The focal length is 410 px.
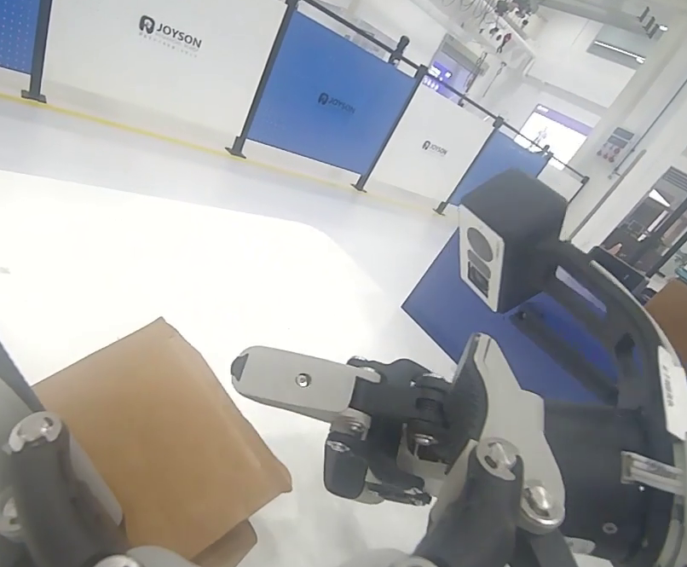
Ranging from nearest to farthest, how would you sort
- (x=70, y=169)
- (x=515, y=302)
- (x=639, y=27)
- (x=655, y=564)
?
(x=655, y=564)
(x=515, y=302)
(x=70, y=169)
(x=639, y=27)

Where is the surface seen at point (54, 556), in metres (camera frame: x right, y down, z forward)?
(-0.045, 0.043, 0.053)

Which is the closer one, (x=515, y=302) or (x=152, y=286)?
(x=515, y=302)

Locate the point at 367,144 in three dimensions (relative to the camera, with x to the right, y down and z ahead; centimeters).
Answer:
(21.2, -126.9, 394.8)

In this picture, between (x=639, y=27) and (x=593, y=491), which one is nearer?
(x=593, y=491)

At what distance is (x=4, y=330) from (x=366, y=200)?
3.904m

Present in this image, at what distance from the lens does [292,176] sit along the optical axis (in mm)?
3566

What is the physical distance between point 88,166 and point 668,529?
248.0cm

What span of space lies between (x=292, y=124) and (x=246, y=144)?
416mm

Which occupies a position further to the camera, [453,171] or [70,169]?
[453,171]

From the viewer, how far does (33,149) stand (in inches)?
73.91

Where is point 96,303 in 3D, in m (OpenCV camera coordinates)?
(-0.200, 0.014, 0.304)

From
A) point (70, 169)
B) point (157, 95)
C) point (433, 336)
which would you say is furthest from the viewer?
point (157, 95)

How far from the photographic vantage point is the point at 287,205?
293.2 centimetres

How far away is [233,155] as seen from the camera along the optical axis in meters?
3.268

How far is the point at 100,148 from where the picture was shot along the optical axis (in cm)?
223.8

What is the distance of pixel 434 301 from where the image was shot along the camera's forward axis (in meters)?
0.579

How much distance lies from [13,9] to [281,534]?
311.1 cm

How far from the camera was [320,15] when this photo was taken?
337.6 cm

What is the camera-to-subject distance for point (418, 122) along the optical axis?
412.9 centimetres

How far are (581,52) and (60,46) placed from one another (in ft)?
20.861

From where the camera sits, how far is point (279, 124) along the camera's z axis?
3.372m

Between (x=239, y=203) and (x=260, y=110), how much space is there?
1.049 m
